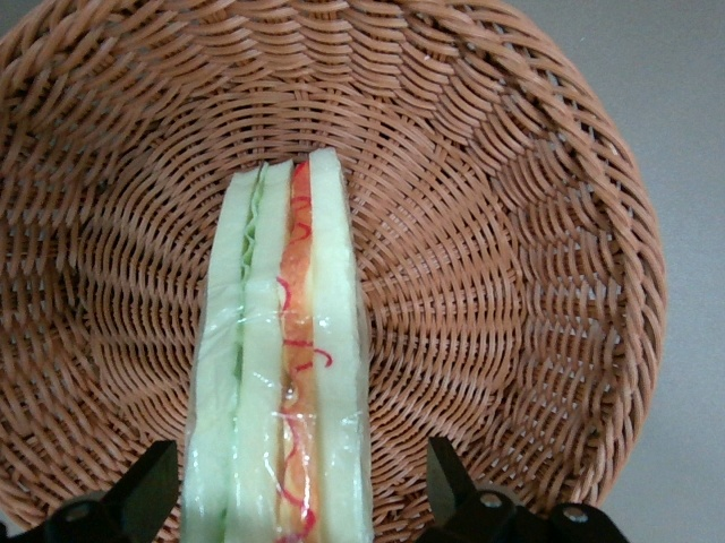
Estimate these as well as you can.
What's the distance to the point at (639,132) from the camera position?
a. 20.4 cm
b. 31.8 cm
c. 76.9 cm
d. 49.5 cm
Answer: a.
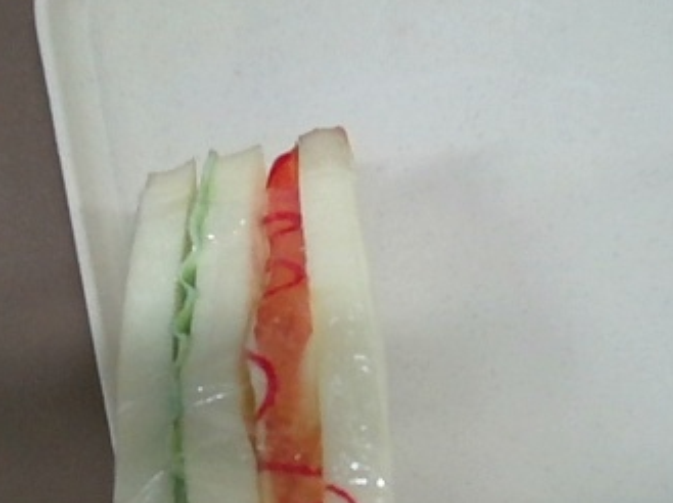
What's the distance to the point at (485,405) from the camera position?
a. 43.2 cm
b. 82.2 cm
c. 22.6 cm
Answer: c.
